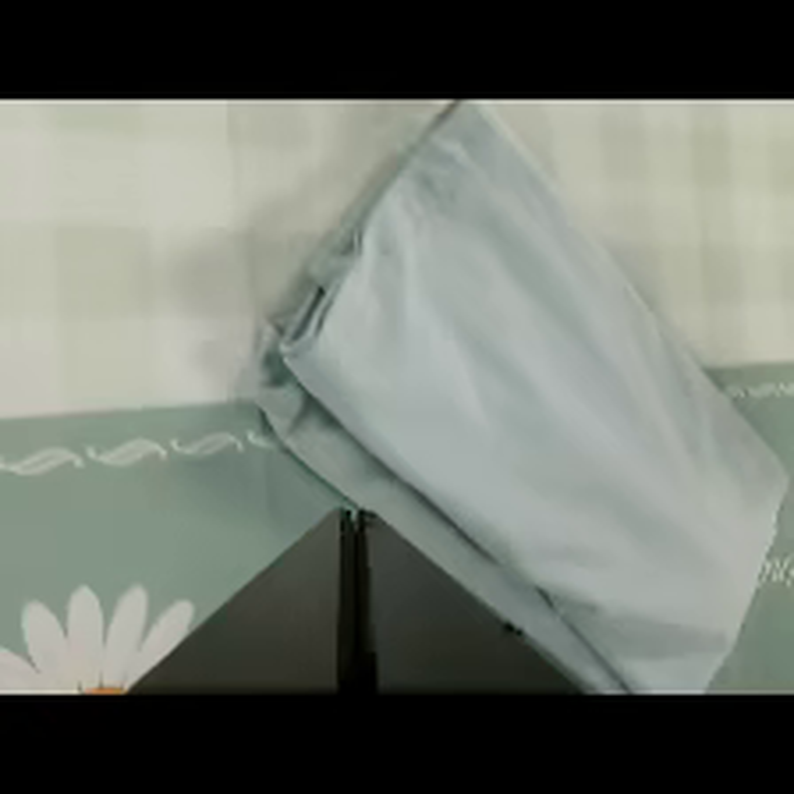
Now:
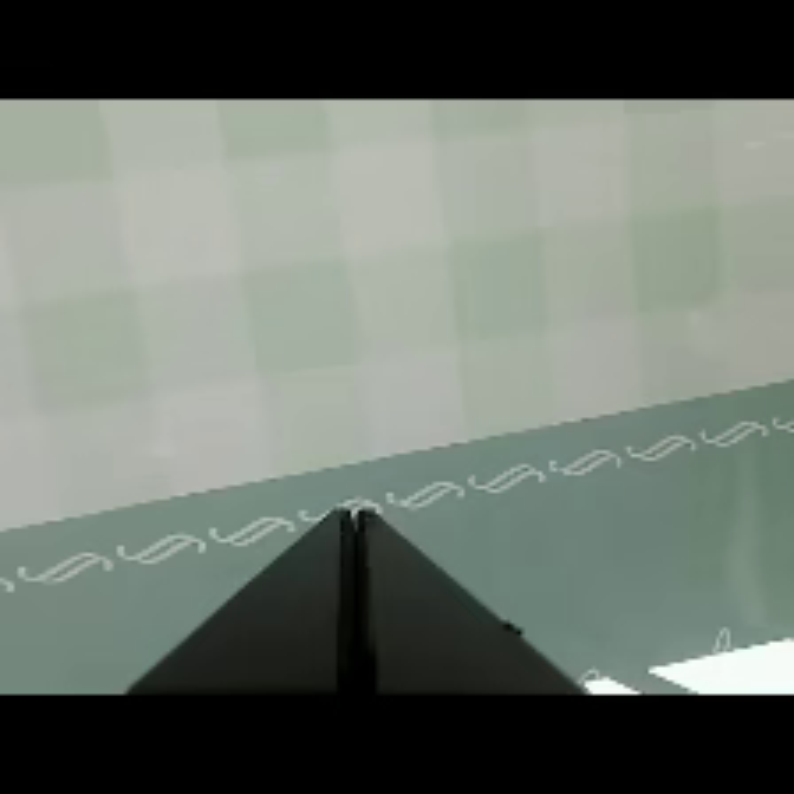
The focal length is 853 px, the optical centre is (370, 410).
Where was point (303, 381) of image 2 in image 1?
[93, 318]
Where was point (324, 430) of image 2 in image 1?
[111, 368]
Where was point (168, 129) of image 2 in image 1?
out of view
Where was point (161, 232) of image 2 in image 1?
out of view
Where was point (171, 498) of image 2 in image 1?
out of view
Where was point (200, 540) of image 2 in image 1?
out of view
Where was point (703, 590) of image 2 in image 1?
[448, 552]
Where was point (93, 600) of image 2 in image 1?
out of view
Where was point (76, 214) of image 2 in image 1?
out of view
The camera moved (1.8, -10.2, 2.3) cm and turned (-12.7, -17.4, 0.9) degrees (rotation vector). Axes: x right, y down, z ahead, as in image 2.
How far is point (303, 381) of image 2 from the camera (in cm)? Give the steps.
Same point in image 1: (93, 318)
Lens distortion: small
Corrected for the turn = (93, 318) rotated by (12.7, 17.4, -0.9) degrees = (353, 130)
Shift in y = 130 - 381 = -251 px
Pixels from centre = 130 - 410 = -280 px
Depth = (focal length · move down - pixels from centre · move ahead) / shift = (853 · (-10.2) - (-280) · 2.3) / (-251) = (-8700.6 - (-644)) / (-251) = -8056.6 / (-251) = 32.1 cm
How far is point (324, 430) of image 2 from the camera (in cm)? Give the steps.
Same point in image 1: (111, 368)
Lens distortion: small
Corrected for the turn = (111, 368) rotated by (12.7, 17.4, -0.9) degrees = (372, 180)
Shift in y = 180 - 430 = -250 px
Pixels from centre = 180 - 410 = -230 px
Depth = (focal length · move down - pixels from centre · move ahead) / shift = (853 · (-10.2) - (-230) · 2.3) / (-250) = (-8700.6 - (-529)) / (-250) = -8171.6 / (-250) = 32.7 cm
